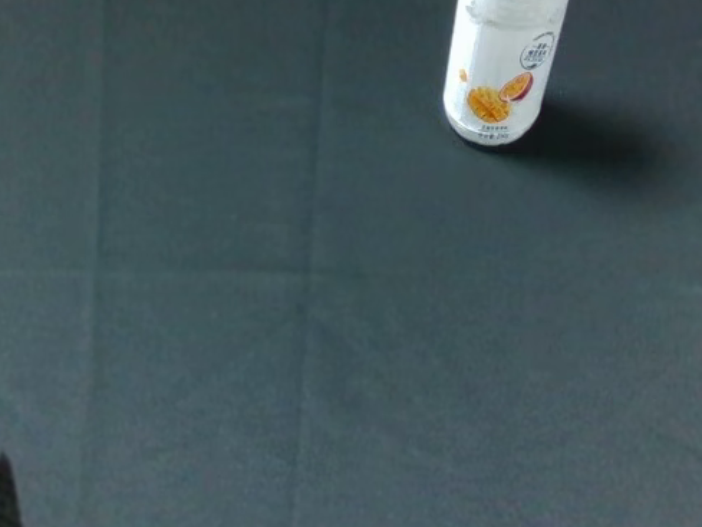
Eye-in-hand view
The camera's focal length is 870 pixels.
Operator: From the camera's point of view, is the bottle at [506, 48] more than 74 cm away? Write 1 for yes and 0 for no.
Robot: 0
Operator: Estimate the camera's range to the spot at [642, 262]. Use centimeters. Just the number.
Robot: 41.8
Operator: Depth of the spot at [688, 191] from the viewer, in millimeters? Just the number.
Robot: 442
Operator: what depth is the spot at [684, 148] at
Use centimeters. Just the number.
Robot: 45.8
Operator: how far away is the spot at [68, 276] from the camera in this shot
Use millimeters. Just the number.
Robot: 407
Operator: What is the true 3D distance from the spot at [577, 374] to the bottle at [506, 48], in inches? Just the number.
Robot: 5.9
